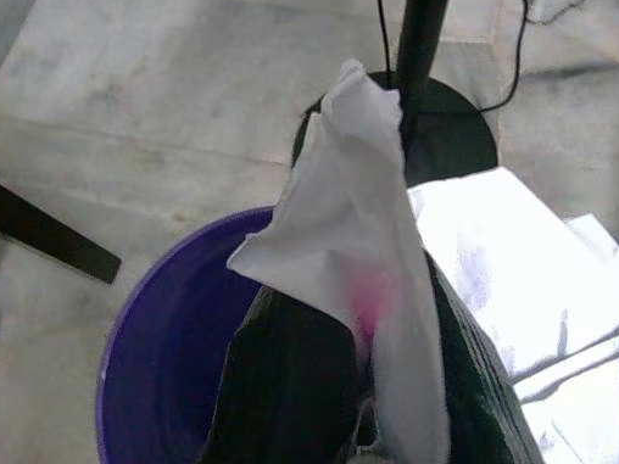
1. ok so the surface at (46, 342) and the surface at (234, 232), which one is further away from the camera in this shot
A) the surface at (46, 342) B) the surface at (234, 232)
A)
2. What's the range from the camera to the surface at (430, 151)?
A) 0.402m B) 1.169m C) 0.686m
C)
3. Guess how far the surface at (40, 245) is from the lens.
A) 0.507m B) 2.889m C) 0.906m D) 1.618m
A)
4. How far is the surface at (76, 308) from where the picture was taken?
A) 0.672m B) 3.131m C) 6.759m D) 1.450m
A)
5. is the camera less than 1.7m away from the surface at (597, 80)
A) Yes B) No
A)
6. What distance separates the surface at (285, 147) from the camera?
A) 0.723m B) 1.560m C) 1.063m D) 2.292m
A)
